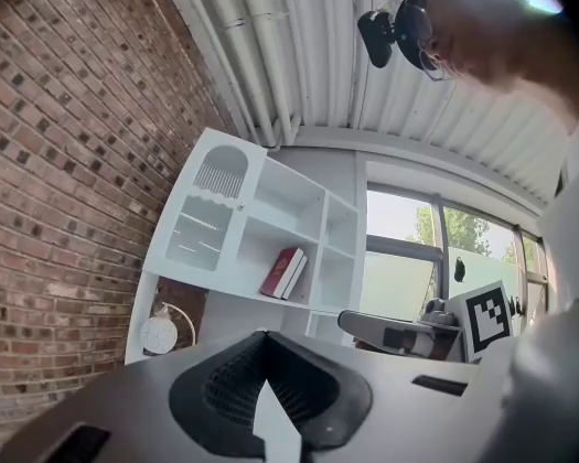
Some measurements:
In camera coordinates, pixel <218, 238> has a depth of 57 cm.
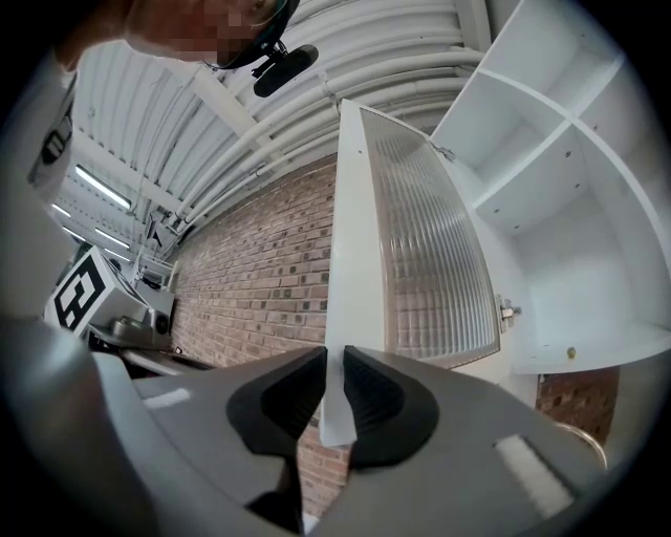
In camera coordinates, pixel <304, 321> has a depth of 63 cm.
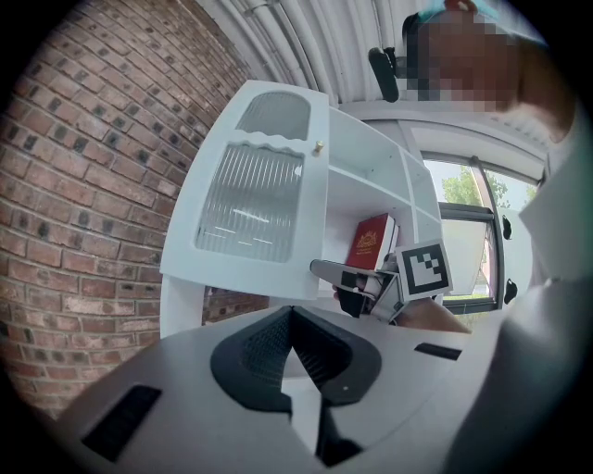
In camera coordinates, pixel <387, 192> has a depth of 40 cm.
